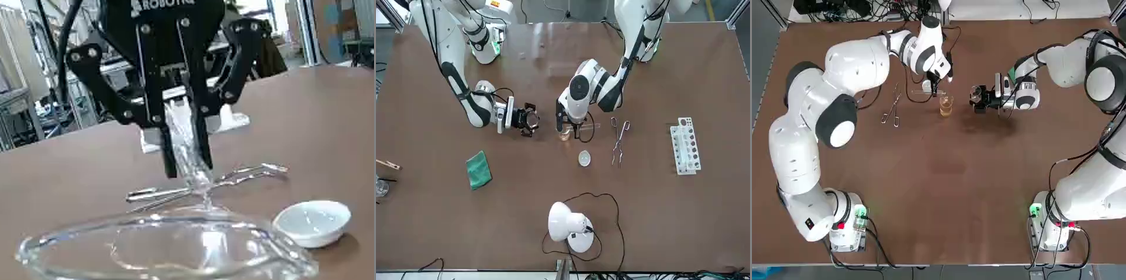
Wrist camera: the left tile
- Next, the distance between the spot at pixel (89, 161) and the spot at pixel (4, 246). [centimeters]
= 36.6
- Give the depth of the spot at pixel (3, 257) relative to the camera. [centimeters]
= 58.2
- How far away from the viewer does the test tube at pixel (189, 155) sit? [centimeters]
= 34.4
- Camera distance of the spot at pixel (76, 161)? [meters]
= 1.004
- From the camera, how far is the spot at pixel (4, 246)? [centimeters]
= 61.9
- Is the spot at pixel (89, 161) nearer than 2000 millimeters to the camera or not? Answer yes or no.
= Yes.
